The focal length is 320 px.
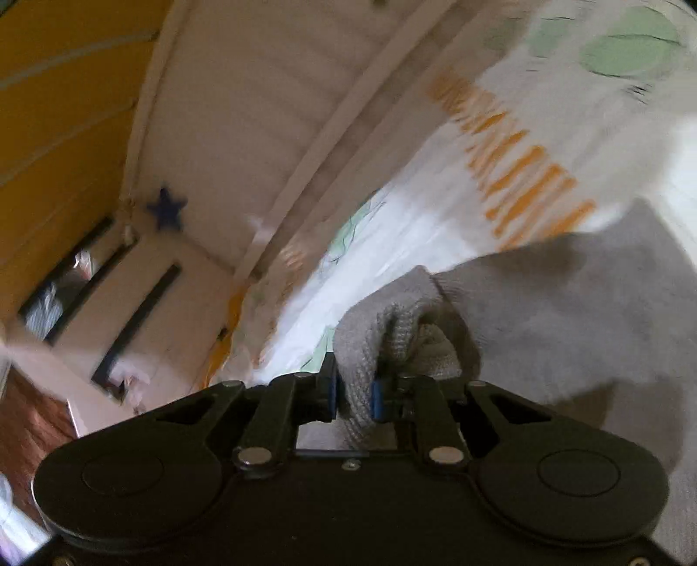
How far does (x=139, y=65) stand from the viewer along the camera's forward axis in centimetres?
75.6

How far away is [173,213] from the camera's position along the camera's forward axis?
4.567 ft

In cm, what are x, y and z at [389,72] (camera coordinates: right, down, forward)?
(11.2, -65.4, 83.4)

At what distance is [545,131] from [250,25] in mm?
1049

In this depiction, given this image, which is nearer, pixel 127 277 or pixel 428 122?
pixel 428 122

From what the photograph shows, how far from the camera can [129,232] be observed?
4.279 feet

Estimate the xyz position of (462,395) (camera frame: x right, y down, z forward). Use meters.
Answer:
(0.031, 0.030, 0.083)

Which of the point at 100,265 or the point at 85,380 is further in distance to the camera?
the point at 100,265

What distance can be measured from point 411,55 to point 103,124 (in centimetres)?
109.9

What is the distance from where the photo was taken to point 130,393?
1030 millimetres

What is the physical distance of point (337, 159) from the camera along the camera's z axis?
1.10 m

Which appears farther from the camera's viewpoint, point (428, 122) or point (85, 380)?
point (85, 380)

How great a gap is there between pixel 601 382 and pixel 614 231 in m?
0.10

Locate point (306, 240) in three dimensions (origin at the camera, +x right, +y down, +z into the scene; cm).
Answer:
(-18.0, -17.7, 123.7)

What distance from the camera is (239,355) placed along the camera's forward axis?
3.447 feet

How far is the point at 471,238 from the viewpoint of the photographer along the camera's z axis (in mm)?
326

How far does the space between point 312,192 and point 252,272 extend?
1.800ft

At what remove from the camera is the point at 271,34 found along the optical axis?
814 millimetres

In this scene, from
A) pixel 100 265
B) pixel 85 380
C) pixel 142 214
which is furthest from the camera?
pixel 142 214

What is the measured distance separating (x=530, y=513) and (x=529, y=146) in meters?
0.35

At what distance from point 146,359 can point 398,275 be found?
1202 millimetres

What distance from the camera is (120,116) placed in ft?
2.87

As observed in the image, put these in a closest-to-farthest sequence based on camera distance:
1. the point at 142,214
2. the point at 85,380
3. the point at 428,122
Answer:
the point at 428,122 → the point at 85,380 → the point at 142,214
